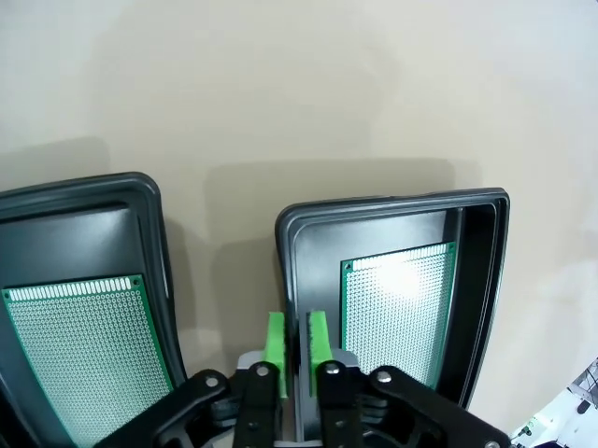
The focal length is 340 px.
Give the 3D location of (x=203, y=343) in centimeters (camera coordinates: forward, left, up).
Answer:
(16.0, 4.9, -5.9)

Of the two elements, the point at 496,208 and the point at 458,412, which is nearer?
the point at 458,412

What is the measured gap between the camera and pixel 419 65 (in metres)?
0.166

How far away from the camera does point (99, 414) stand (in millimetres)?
146

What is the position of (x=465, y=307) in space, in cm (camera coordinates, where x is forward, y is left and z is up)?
(19.0, -10.4, -5.0)

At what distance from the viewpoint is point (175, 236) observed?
0.144 metres

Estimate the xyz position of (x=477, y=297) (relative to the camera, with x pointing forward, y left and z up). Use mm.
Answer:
(178, -105, -41)

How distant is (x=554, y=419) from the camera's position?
0.519 m

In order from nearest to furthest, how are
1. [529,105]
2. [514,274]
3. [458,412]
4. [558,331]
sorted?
1. [458,412]
2. [529,105]
3. [514,274]
4. [558,331]

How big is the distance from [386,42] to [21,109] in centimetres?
18.3

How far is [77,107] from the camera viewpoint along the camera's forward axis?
11.6 cm

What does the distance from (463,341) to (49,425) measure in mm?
264

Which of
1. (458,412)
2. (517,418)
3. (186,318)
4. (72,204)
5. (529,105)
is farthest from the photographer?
(517,418)

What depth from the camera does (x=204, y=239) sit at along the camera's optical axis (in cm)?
14.9

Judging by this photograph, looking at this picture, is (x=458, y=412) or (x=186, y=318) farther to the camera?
(x=186, y=318)

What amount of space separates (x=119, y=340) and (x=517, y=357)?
1.138 ft

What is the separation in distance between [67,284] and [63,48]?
0.352ft

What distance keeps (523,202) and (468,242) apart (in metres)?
0.089

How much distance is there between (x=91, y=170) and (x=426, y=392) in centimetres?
15.3

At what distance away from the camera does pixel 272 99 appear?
0.145 meters

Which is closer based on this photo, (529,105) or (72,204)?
(72,204)

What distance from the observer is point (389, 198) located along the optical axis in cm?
13.4

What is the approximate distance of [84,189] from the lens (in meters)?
0.099
